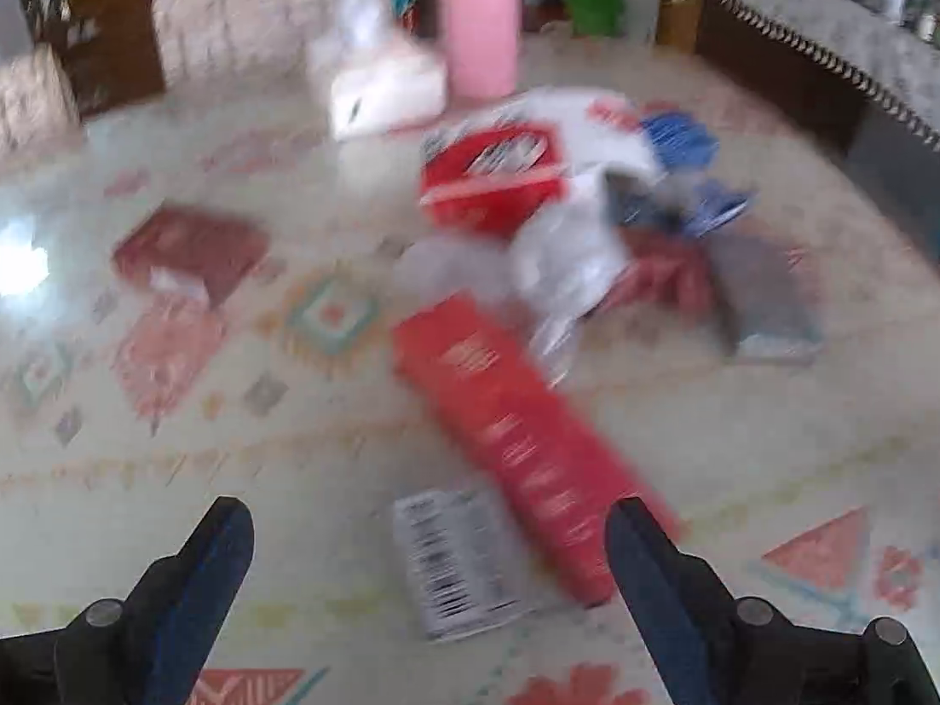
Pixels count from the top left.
Not the length, the width: how wide is the white barcode label? Answer in millimetres. Answer in a sentence.
The width across the white barcode label works out to 36 millimetres.
depth check: the grey packet vs the pink tumbler, which is farther
Answer in a sentence.
Of the grey packet and the pink tumbler, the one farther from the camera is the pink tumbler.
I'm trying to figure out if the white barcode label or the long red box at 510,443 is closer to the camera. Which? Answer in a sentence.
In this photo, of the white barcode label and the long red box at 510,443, the one closer to the camera is the white barcode label.
Where along the depth axis is the dark red box at 191,251, counting from the camera? Answer in millimetres. Answer in a sentence.
Seen from the camera, the dark red box at 191,251 lies at a depth of 272 millimetres.
How far is the white tissue pack from me, looking through this camera? Answer in millimetres. Answer in a sentence.
The camera is separated from the white tissue pack by 354 millimetres.
